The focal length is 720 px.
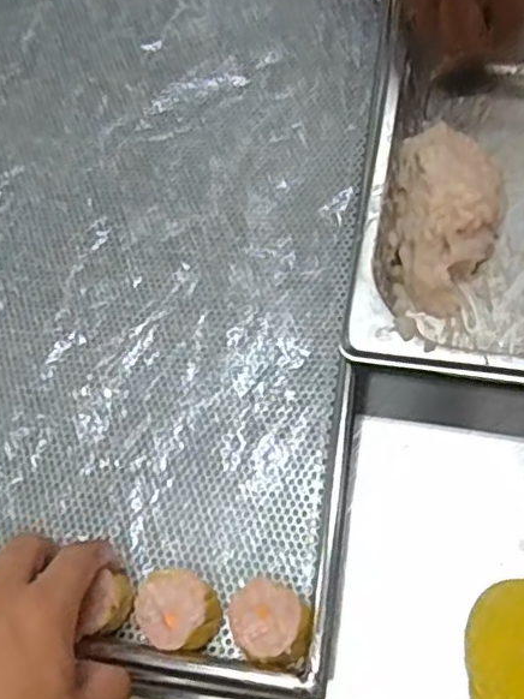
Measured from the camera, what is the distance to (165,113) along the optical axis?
547 mm

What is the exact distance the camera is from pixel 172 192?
0.518 m

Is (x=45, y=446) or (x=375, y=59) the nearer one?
(x=45, y=446)

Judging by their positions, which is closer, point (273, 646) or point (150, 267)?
point (273, 646)

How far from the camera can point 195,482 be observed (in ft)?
1.402

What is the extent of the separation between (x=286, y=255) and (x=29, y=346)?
17.9 cm

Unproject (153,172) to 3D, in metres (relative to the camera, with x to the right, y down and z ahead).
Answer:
(-0.079, -0.129, 0.526)

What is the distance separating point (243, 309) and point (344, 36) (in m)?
0.239

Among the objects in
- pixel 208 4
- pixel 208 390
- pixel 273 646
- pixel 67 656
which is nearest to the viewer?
pixel 67 656

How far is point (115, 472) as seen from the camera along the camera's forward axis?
0.439m

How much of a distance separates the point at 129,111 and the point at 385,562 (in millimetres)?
377

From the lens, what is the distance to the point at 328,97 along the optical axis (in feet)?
1.717

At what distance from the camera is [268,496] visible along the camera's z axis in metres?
0.414

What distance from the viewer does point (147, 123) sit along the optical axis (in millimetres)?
544

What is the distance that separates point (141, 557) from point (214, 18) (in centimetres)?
41.9

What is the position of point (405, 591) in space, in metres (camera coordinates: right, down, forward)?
(0.090, 0.151, 0.452)

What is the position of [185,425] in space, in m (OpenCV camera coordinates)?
(-0.046, 0.046, 0.443)

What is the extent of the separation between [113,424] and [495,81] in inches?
15.52

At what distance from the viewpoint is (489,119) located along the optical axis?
53.0 cm

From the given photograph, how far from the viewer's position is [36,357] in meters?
0.480

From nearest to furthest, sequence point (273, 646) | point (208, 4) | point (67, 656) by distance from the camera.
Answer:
1. point (67, 656)
2. point (273, 646)
3. point (208, 4)

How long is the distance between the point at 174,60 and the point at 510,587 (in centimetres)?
44.8

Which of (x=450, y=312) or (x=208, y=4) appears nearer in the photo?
(x=450, y=312)
